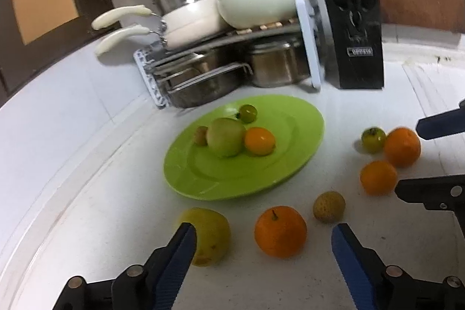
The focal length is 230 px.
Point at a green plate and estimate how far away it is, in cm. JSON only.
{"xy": [288, 156], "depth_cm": 25.1}
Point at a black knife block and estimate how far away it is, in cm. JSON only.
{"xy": [358, 34], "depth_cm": 29.6}
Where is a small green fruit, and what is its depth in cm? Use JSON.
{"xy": [248, 112], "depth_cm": 33.1}
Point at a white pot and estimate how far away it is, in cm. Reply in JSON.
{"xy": [259, 2], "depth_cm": 29.1}
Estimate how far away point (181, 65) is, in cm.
39.0
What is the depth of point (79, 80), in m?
0.33
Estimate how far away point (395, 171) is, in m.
0.18
